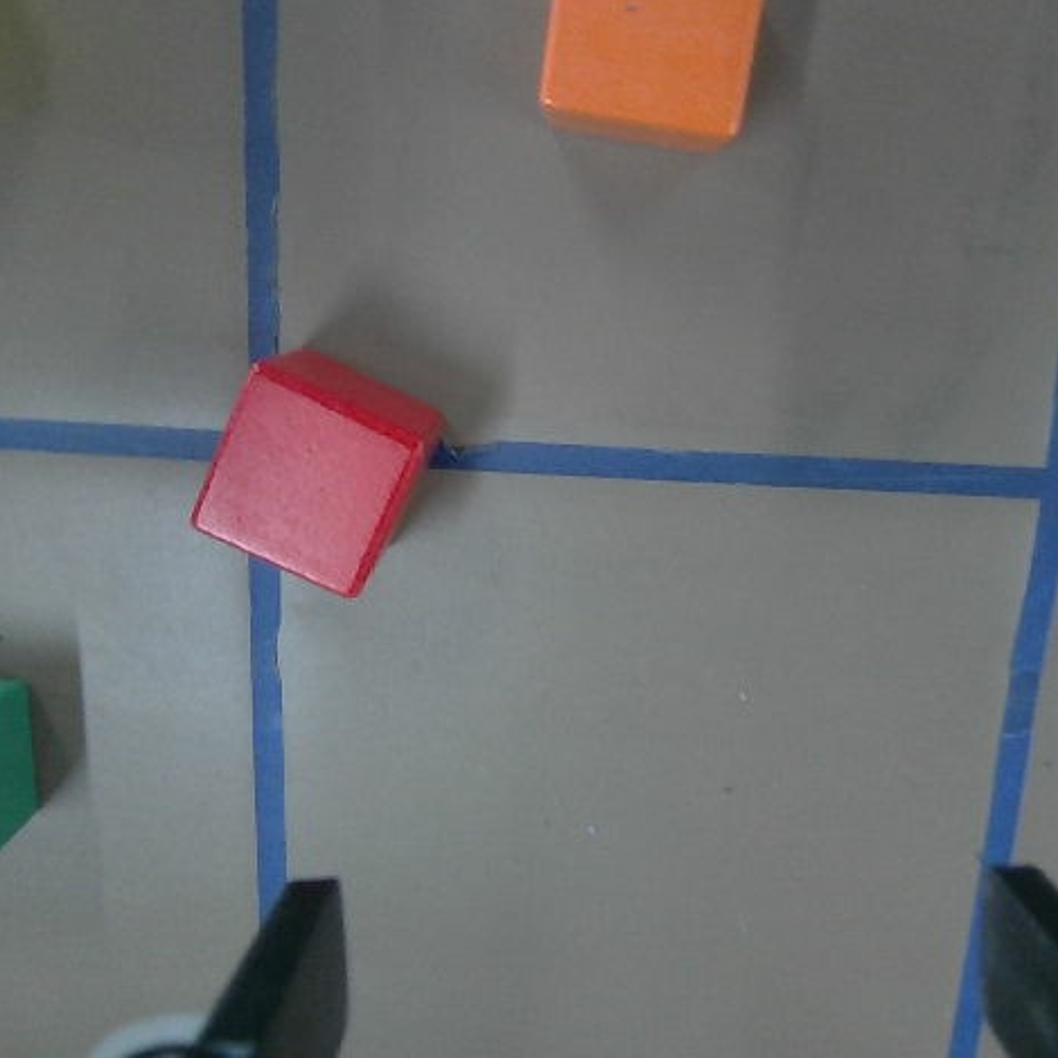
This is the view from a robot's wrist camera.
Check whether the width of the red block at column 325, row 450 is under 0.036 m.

No

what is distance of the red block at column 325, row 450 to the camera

The depth is 27.5 cm.

